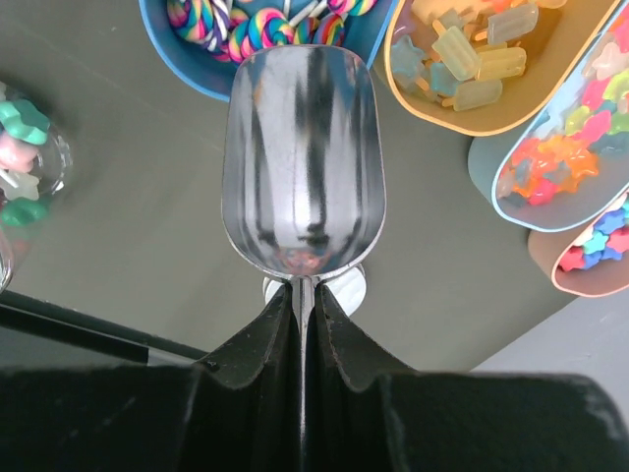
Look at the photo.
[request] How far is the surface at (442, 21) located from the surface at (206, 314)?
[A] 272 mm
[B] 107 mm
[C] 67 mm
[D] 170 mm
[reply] A
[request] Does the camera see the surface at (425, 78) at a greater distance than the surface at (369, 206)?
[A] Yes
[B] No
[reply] A
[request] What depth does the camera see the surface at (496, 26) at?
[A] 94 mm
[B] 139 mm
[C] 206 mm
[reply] C
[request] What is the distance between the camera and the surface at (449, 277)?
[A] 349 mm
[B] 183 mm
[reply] A
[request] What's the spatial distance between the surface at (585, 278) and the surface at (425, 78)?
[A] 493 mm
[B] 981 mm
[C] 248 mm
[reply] C
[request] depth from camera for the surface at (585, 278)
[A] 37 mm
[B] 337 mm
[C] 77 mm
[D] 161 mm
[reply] B
